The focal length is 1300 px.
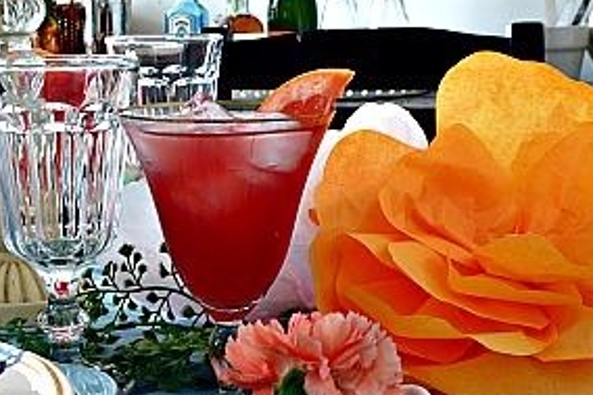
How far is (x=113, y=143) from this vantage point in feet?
2.37

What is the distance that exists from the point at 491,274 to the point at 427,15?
2.70m

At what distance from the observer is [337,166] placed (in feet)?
2.25

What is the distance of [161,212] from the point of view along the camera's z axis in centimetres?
67

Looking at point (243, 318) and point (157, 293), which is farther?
point (157, 293)

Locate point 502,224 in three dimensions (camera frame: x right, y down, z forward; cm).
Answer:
(10, 1, 66)

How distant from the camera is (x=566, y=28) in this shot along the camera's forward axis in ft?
8.31

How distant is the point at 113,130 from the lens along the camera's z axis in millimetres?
715

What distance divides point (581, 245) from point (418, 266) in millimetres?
78

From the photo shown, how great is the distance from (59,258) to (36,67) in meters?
0.12

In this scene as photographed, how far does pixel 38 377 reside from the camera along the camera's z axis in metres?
0.61

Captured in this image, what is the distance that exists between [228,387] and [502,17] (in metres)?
2.71

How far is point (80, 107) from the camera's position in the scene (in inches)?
27.1

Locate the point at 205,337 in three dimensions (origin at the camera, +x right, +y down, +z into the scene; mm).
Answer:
(-52, 80, 741)

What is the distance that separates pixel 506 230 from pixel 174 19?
233 centimetres

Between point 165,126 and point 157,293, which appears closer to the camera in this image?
point 165,126

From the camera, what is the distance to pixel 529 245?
631 millimetres

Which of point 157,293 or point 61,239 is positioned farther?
point 157,293

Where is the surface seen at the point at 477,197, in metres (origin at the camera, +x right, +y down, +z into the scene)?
(0.09, 0.00, 0.67)

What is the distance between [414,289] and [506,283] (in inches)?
1.9

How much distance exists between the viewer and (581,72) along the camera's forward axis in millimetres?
2754
